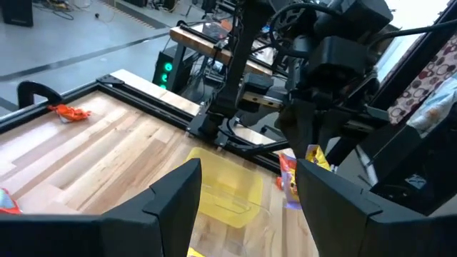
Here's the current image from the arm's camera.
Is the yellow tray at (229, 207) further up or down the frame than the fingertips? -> Down
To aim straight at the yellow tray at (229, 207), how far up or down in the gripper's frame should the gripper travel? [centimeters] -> Down by 24.1 centimeters
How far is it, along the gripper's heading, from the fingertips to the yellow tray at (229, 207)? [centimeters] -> 27.8 centimeters
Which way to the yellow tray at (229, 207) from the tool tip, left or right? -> Left
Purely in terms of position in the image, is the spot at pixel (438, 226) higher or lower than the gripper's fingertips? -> Lower
